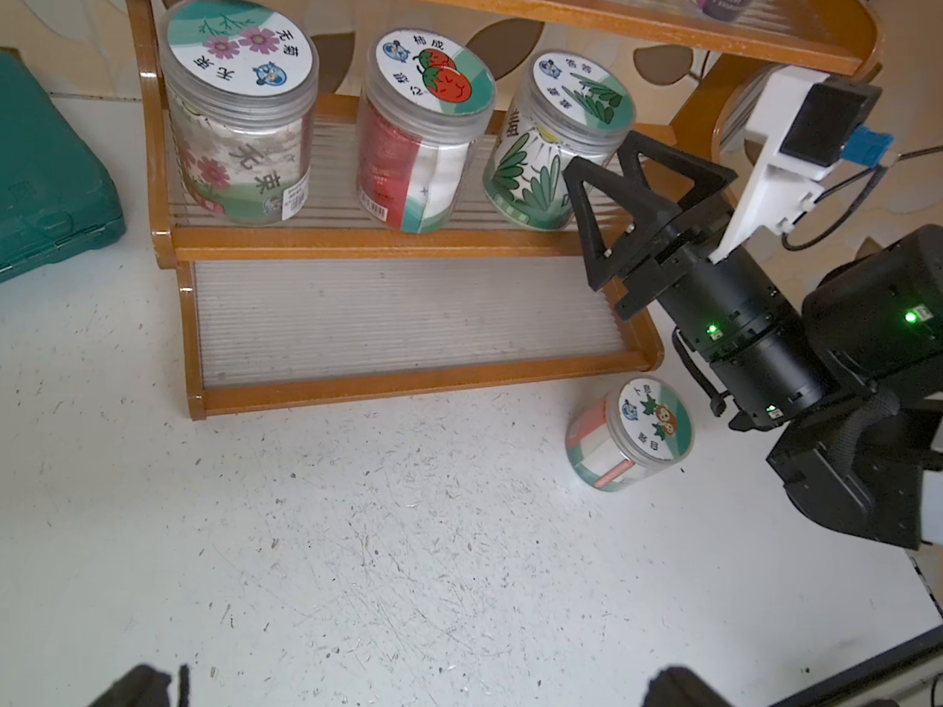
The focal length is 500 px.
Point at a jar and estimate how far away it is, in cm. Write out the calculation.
Pixel: (239, 56)
Opposite edges: (169, 110), (311, 110)
Span in the image = 311 - 169 = 142 px
Actual span: about 7.6 cm
Distance = focal length * actual span / span in the image = 500 * 7.6 / 142 = 26.8 cm
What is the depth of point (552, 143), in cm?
34.3
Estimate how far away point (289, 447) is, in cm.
43.9
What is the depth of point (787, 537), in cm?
54.4
